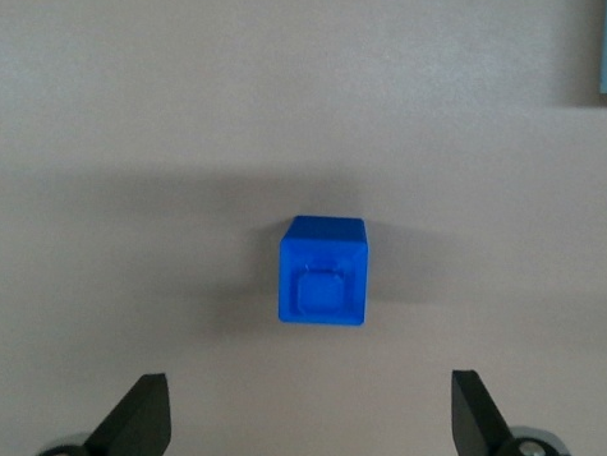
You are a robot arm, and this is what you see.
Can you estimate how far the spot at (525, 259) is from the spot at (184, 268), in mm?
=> ~222 mm
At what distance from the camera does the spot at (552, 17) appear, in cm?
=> 27.7 cm or so.
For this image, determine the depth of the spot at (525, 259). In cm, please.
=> The camera is 30.8 cm from the spot at (525, 259).
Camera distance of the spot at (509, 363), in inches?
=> Approximately 12.7 in.
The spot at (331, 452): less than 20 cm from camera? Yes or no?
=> No.
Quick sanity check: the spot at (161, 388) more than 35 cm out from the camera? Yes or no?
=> No.
